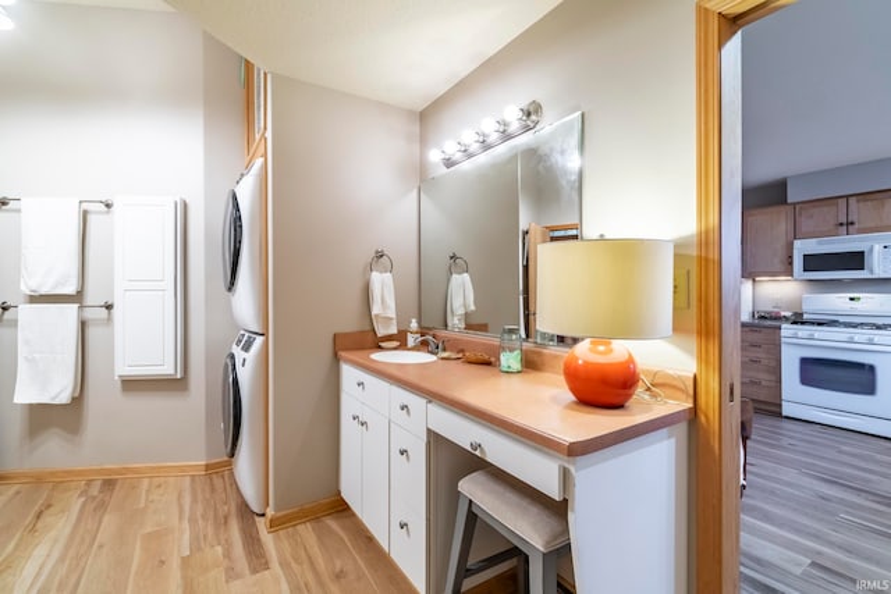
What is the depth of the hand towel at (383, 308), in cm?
227.0
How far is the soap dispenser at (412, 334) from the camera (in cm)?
233.0
